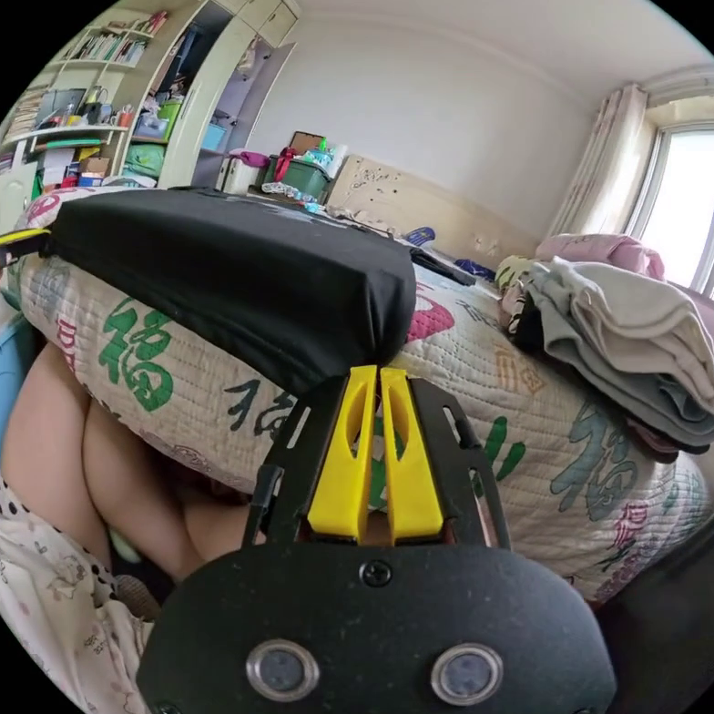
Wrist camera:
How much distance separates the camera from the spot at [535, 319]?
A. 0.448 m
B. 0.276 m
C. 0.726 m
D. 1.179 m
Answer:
B
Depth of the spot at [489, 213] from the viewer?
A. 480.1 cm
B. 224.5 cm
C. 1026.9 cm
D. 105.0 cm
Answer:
B
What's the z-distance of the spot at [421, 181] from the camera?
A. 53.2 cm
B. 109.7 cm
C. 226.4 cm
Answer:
C
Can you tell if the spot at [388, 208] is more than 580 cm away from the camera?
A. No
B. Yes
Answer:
A
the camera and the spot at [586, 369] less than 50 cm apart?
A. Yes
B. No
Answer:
A
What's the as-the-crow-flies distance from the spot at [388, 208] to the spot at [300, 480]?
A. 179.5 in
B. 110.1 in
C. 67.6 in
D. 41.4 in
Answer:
B
